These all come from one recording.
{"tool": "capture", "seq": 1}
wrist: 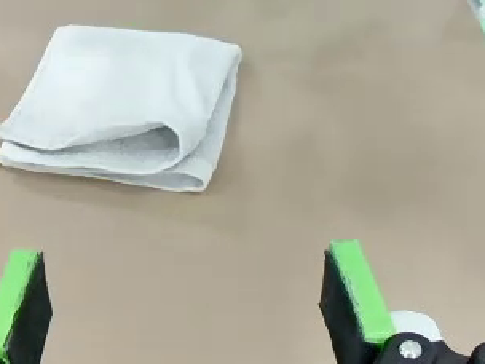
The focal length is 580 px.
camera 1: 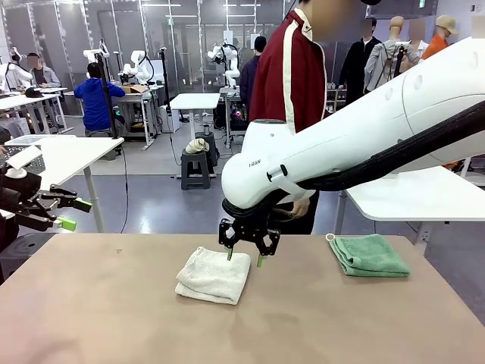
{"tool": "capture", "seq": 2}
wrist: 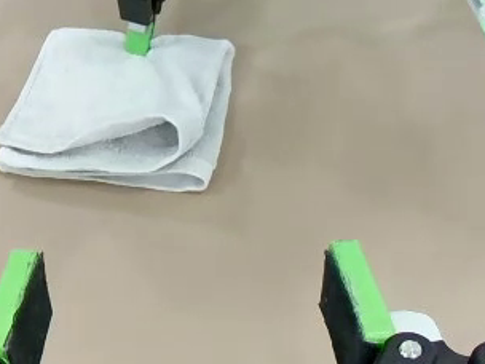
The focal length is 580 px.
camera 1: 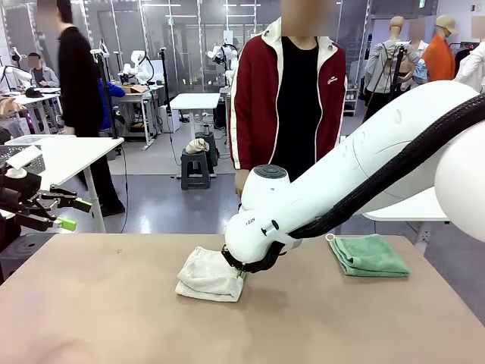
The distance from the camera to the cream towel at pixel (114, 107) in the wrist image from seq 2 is 51 cm.
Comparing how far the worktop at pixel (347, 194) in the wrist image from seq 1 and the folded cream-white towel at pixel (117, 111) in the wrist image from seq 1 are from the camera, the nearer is the worktop.
